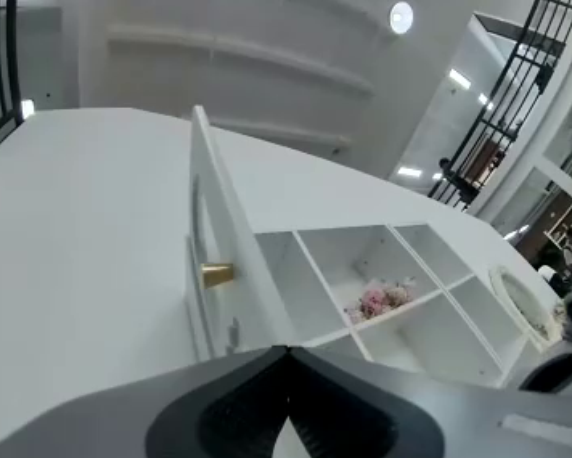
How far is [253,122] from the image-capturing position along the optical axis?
168.52 inches

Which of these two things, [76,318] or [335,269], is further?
[335,269]

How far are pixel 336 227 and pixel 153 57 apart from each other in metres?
4.016

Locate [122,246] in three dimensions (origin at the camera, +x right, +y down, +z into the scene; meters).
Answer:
(-0.526, 0.055, 0.697)

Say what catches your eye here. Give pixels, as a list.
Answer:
- small brass knob (217, 277)
- cabinet door (224, 229)

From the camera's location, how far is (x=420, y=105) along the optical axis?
4326 millimetres

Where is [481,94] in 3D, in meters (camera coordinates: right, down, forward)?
(4.734, -3.322, 4.528)

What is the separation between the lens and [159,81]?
3.220 meters

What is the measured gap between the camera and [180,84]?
3.379 metres

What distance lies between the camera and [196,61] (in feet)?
10.624

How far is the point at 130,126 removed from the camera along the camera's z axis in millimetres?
1342

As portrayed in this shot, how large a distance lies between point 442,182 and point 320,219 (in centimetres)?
442.0

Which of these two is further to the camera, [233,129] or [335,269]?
[233,129]

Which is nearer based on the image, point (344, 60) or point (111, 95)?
point (111, 95)

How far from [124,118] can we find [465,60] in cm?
625.2

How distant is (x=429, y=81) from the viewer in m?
4.031

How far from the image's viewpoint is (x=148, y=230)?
2.556 feet

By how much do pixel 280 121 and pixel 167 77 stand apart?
83.89 inches
